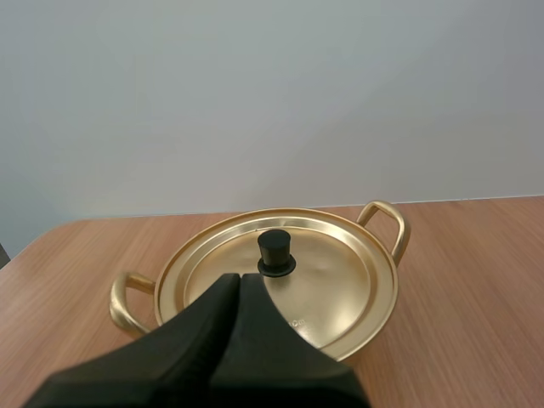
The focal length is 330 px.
Q1. Taking 19 centimetres as the threshold, is the surface at (496, 267) beyond it from the camera? Answer yes or no.
A1. yes

Q2. Could you estimate how far the surface at (429, 268) is from the camera in centimetres?
A2. 32.4 centimetres

Q3. i need the depth for the black knob at pixel (275, 252)
In centimetres, please.
A3. 20.8 centimetres

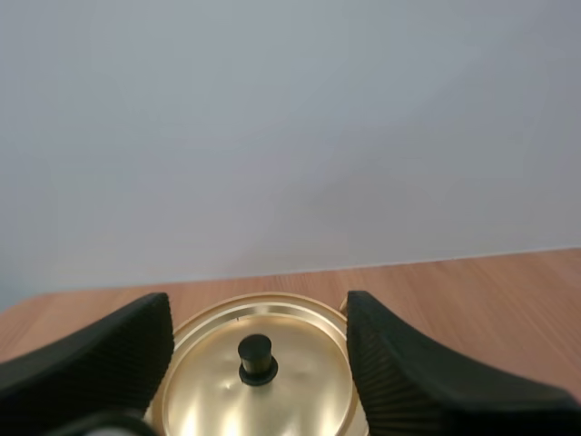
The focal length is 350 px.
Q4. Taking 15 centimetres as the threshold, is the flat gold metal lid at pixel (290, 371) beyond it from the camera? Answer yes or no.
A4. yes

Q5. Could you estimate how far the small black round knob at pixel (257, 359) is from the camera in centimetres?
A5. 21.9 centimetres

Q6. i need the depth for the surface at (403, 157)
In centimetres, please.
A6. 39.0 centimetres

